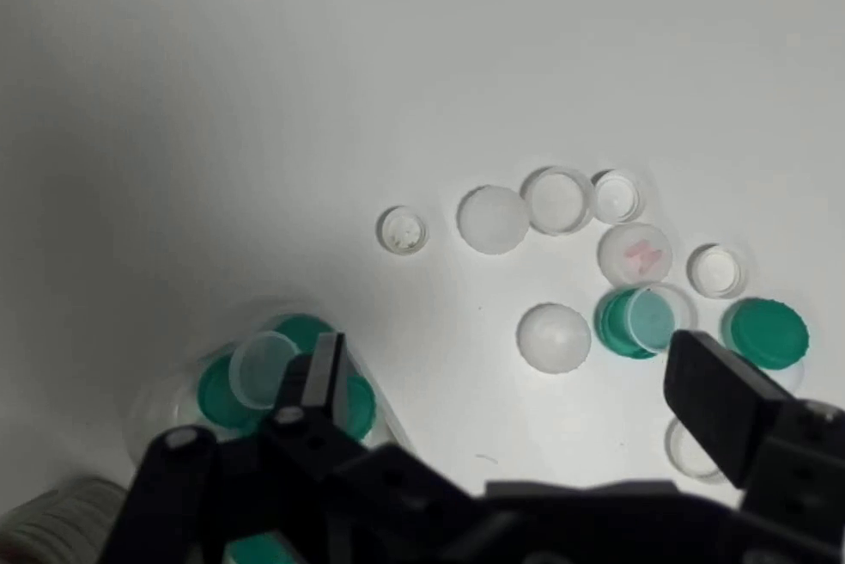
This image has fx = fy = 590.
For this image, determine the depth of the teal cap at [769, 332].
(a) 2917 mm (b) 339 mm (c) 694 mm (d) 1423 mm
(b) 339 mm
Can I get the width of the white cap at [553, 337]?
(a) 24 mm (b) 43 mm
(b) 43 mm
